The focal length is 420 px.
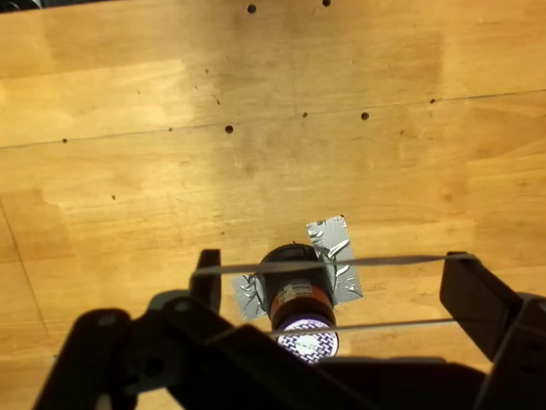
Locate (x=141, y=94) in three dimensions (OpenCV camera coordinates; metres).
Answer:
(-0.151, -0.127, 0.473)

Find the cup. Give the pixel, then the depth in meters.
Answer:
(301, 305), 0.436 meters

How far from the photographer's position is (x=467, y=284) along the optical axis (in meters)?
0.145

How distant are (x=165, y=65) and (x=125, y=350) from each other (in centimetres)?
42.0

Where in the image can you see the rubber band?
(389, 259)

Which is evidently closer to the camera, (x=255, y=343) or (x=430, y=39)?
(x=255, y=343)

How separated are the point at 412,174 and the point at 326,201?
10.8cm

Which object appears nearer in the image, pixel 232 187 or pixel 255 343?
pixel 255 343

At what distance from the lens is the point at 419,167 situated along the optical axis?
51.3cm

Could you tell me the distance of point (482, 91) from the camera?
48.4 cm

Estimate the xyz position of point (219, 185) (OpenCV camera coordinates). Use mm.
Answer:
(-67, -24, 515)

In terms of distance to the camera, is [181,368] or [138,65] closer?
[181,368]

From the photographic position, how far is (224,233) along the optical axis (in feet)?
1.759

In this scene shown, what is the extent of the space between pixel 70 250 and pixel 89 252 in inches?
0.97

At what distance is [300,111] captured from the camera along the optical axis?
0.485 meters

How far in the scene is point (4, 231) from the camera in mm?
530

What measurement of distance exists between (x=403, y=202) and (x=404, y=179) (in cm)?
3.0

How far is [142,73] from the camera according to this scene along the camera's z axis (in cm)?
46.5

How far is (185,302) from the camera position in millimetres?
115
